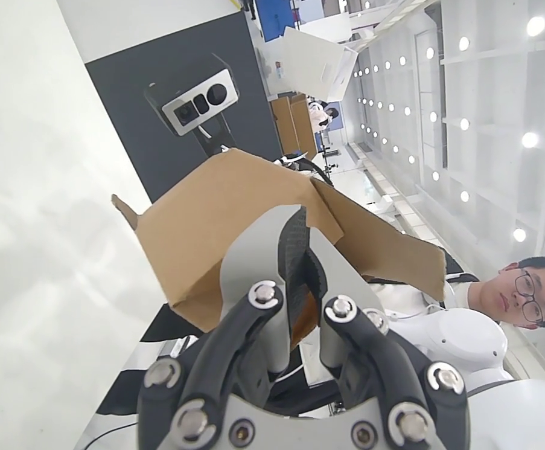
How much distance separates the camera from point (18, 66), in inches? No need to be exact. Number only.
16
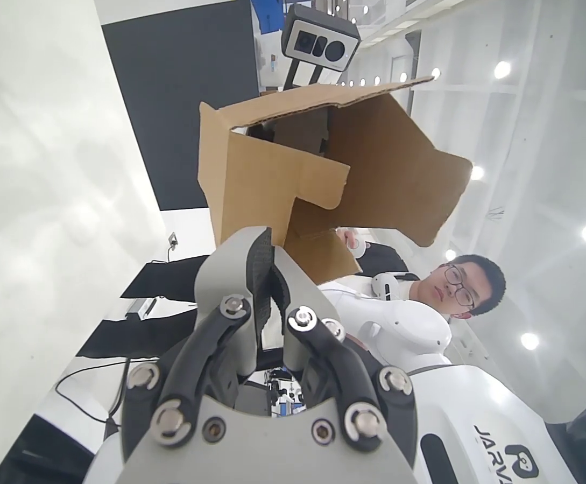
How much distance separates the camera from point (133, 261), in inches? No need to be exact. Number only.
19
